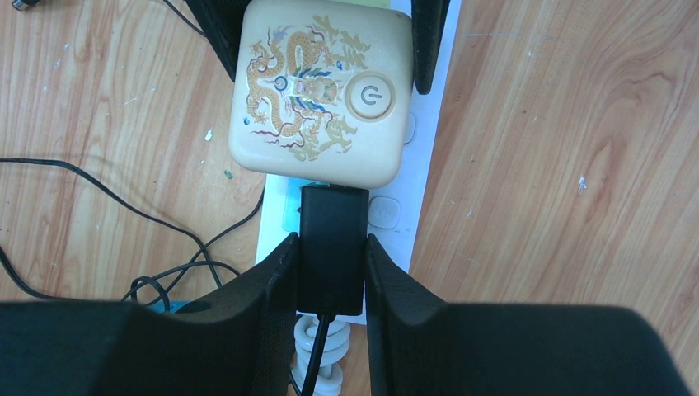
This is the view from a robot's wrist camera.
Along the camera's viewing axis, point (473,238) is 212 millimeters out.
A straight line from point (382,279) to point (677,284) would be 226 millimeters long.
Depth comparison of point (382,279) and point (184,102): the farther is point (184,102).
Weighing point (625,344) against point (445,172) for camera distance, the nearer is point (625,344).
